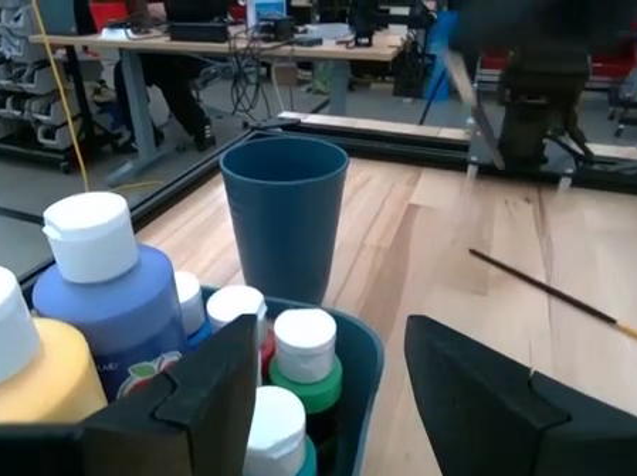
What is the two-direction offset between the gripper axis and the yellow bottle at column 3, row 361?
left 8.3 cm, down 0.8 cm
